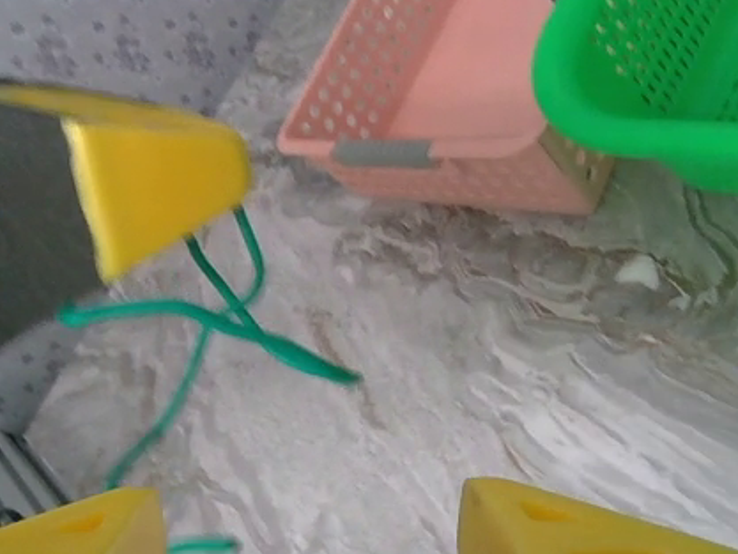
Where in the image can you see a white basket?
not in this picture
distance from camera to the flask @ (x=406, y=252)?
no flask in view
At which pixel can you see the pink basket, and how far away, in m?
(x=445, y=32), 0.557 metres
